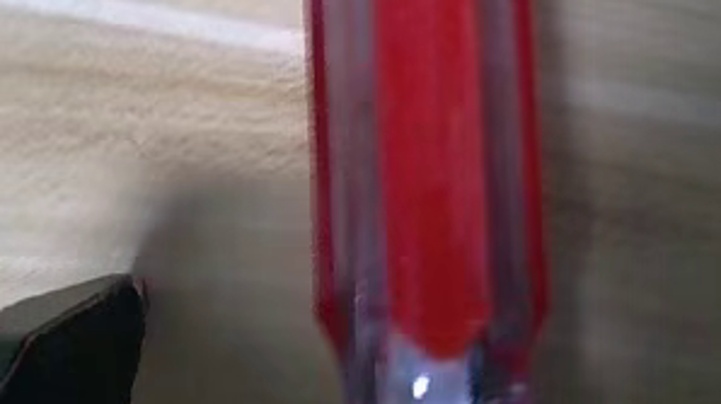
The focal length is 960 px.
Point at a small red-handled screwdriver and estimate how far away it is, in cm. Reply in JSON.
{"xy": [427, 170], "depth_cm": 9.3}
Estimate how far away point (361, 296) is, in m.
0.094
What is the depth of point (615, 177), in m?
0.110
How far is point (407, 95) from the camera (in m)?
0.094
